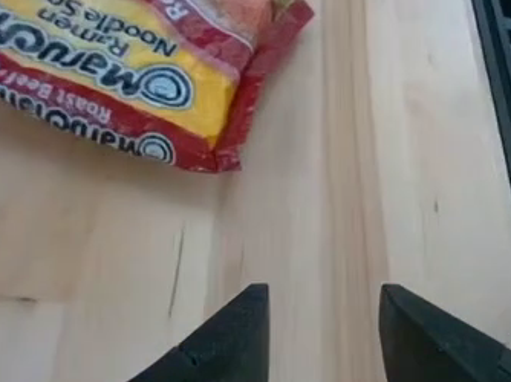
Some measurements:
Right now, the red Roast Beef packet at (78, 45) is 14 centimetres from the gripper tips.
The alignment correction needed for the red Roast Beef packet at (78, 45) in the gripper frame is 9 centimetres left and 5 centimetres up.
